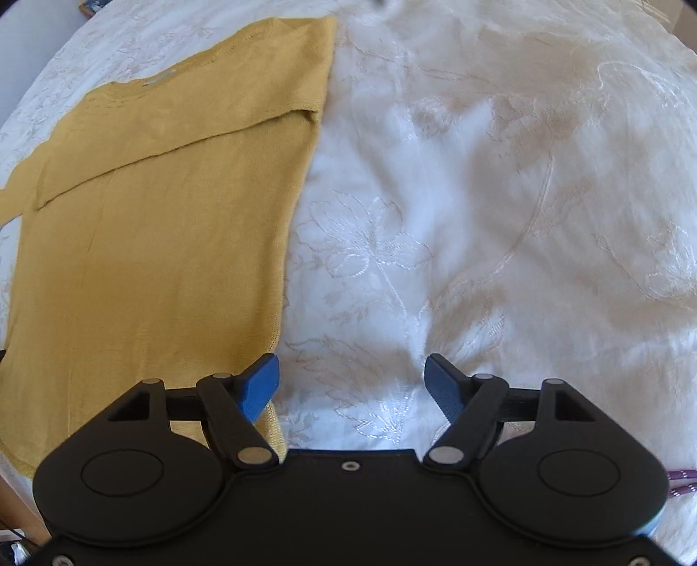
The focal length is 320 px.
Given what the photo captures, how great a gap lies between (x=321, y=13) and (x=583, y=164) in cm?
33.9

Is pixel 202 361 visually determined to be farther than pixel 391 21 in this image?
No

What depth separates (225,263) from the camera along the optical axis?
0.610ft

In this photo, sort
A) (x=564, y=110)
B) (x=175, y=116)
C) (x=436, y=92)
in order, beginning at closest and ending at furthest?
(x=564, y=110)
(x=436, y=92)
(x=175, y=116)

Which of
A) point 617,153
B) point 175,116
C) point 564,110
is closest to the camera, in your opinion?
point 617,153

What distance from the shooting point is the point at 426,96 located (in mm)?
215

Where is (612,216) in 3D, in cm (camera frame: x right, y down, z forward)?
(15.3, -4.1, 14.3)

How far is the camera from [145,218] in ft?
0.686

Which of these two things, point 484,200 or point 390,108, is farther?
point 390,108

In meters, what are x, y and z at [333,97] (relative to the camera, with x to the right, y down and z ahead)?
(-0.016, -0.153, 0.230)

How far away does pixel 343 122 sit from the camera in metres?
0.220

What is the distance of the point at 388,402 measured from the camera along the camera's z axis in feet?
0.495

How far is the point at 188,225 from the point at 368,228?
0.123 meters

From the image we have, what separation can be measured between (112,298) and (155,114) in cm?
19.6

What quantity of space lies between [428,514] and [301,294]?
14.1 centimetres

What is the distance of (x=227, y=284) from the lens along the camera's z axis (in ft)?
0.593

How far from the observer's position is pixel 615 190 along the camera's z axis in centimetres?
14.2

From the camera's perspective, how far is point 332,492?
1.88 inches

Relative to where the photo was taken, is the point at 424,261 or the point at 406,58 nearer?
the point at 424,261

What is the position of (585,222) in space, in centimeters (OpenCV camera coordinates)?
(13.7, -3.8, 15.3)

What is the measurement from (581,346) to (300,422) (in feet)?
0.500

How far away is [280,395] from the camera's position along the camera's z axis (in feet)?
0.511

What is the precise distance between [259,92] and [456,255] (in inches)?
8.34
